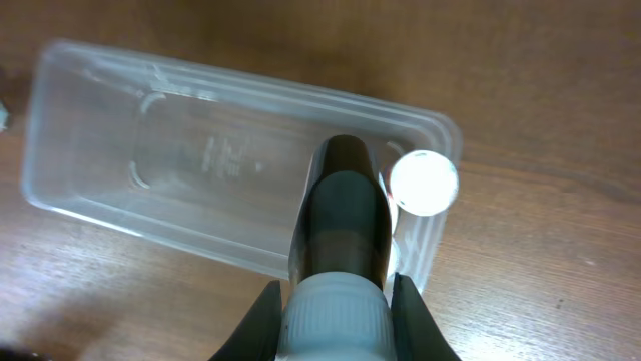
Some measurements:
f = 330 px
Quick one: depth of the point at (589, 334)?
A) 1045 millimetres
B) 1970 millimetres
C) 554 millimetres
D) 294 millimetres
D) 294 millimetres
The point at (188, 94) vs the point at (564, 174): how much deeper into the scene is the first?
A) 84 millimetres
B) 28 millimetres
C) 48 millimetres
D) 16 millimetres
C) 48 millimetres
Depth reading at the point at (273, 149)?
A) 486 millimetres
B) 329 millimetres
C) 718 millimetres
B) 329 millimetres
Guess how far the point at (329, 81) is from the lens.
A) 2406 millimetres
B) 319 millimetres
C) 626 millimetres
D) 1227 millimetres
B) 319 millimetres
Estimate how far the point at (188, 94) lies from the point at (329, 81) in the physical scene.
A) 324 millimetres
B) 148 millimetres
B) 148 millimetres
